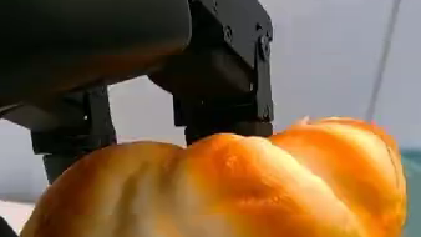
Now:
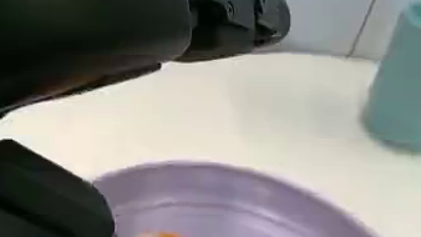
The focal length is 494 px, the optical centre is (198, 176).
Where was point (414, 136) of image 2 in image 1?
out of view
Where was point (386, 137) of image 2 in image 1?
out of view
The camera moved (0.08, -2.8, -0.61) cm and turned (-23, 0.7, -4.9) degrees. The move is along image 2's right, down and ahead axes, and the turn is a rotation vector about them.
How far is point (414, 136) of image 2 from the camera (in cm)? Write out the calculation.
Match in image 1: out of view, so can't triangulate
Depth by eye ≈ 34.5 cm
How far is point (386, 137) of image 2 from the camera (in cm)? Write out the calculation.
Match in image 1: out of view, so can't triangulate
Depth by eye ≈ 35.8 cm
